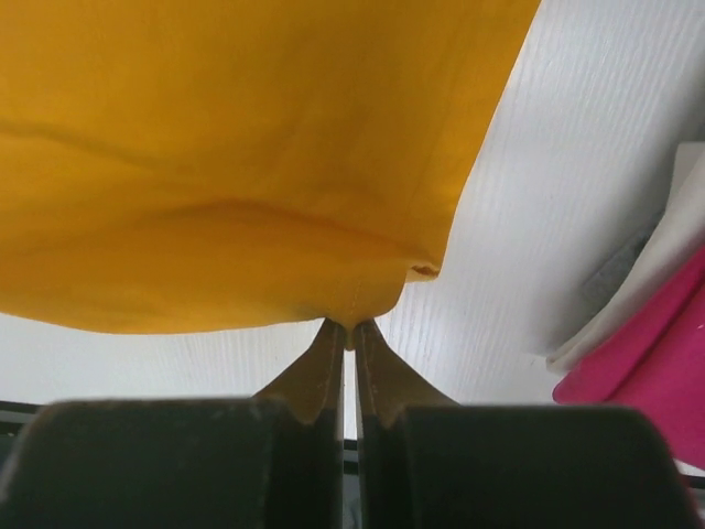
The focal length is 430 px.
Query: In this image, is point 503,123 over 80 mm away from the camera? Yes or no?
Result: Yes
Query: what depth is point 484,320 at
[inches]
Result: 9.6
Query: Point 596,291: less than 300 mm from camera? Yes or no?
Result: Yes
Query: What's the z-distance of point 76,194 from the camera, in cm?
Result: 20.0
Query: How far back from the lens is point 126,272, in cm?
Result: 20.4
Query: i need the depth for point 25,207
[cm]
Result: 20.1
